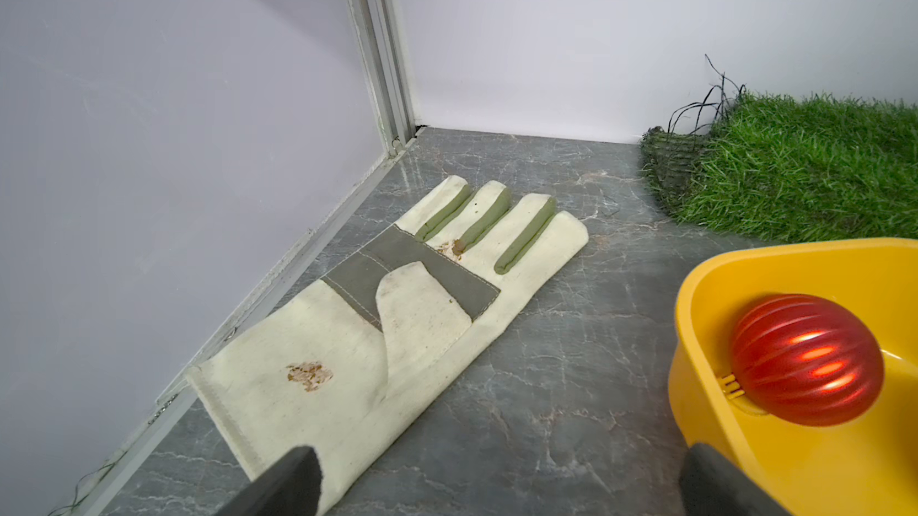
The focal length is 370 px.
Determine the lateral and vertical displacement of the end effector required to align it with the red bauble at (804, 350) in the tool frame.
The in-plane displacement from the gripper axis to the red bauble at (804, 350) amounts to 13.9 centimeters right and 2.1 centimeters down.
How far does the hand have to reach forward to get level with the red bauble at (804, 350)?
Approximately 6.7 centimeters.
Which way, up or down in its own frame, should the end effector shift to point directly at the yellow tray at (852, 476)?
To aim directly at the yellow tray at (852, 476), the end effector must shift, in its own frame, down.
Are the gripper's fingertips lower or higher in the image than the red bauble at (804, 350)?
The gripper's fingertips are lower in the image.
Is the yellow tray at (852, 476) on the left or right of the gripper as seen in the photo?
Pretty sure it's right.
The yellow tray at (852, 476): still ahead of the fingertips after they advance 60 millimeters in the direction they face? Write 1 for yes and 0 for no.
0
